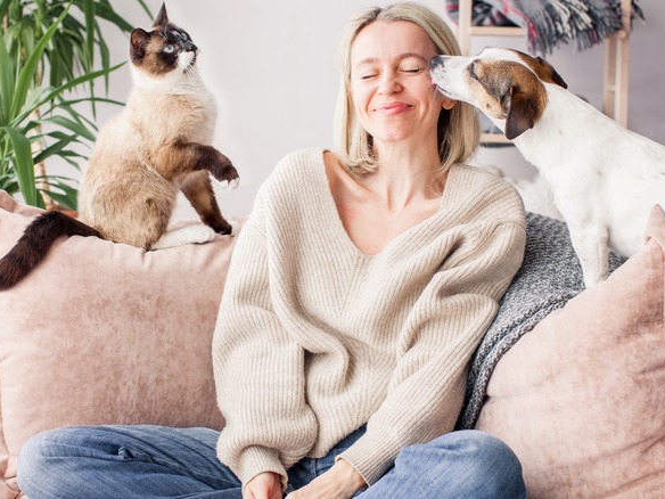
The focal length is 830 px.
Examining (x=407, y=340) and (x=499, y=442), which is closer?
(x=499, y=442)

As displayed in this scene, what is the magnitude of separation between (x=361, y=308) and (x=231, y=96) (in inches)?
57.1

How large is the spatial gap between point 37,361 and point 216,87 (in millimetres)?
1428

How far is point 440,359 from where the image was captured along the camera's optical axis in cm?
138

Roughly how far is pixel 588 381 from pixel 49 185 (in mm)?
1480

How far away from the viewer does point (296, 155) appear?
5.19 feet

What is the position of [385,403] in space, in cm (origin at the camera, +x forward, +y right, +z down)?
(138, 9, 26)

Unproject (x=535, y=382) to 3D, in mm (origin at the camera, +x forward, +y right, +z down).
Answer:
(1281, 313, 205)

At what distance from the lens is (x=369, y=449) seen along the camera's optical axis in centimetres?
132

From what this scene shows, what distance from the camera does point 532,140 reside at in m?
1.37

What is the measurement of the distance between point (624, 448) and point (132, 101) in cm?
110

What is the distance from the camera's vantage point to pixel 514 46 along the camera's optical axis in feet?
9.32

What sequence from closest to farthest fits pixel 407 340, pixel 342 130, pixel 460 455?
pixel 460 455 < pixel 407 340 < pixel 342 130

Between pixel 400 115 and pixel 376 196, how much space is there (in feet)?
0.55

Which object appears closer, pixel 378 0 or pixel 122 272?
pixel 122 272

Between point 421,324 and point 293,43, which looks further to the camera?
point 293,43

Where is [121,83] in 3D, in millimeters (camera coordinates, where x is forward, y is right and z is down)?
(2644, -681, -534)

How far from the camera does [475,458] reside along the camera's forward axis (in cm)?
114

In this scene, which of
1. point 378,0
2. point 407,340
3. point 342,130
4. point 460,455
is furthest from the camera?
point 378,0

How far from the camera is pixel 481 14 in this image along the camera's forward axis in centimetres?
258

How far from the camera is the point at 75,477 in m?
1.27

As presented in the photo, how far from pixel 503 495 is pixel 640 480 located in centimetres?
23

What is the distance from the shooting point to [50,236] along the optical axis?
153 centimetres
